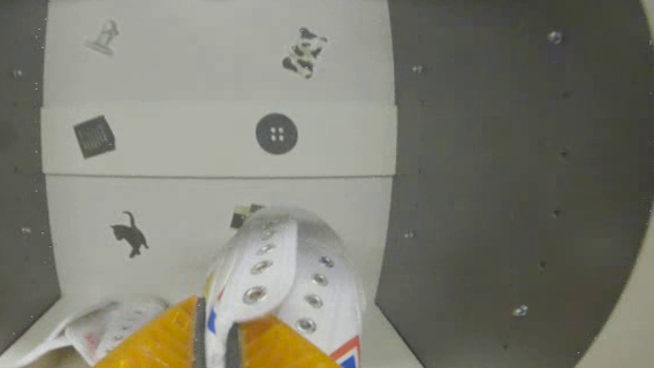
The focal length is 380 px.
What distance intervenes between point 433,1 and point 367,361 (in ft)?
1.15

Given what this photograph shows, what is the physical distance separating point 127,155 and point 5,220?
13.0cm

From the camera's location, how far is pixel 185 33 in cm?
30.1

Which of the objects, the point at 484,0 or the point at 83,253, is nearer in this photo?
the point at 484,0

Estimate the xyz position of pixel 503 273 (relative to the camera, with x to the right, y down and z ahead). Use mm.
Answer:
(116, 63, 214)

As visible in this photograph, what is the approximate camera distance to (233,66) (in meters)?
0.32

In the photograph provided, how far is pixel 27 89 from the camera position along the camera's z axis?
9.53 inches

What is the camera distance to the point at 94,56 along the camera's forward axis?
0.921 feet

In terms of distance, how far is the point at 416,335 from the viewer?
31.0 cm

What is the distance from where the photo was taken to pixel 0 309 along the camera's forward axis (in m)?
0.20

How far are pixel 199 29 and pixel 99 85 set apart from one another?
11.2 cm

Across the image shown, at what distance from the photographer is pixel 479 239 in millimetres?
241

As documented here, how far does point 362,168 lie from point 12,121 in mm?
318

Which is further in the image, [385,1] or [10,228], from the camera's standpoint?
[385,1]

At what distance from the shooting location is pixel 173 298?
13.33 inches

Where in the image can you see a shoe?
[282, 278]

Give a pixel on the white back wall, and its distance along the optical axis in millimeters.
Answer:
[220,66], 314 millimeters

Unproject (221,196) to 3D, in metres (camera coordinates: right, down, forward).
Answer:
(-0.094, 0.013, 0.332)
